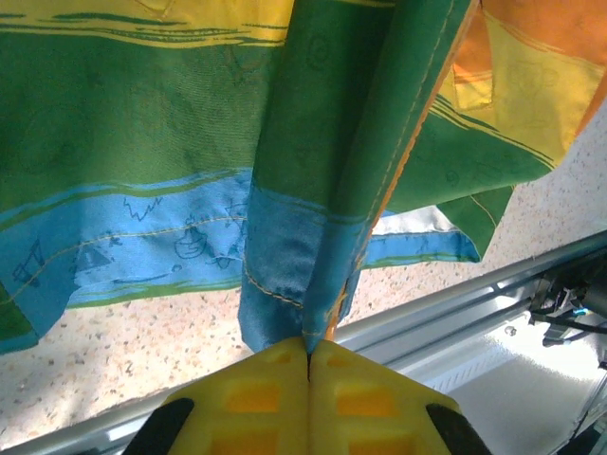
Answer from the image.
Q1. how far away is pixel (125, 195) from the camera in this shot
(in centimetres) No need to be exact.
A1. 14 centimetres

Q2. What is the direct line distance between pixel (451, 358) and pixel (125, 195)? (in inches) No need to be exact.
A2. 13 inches

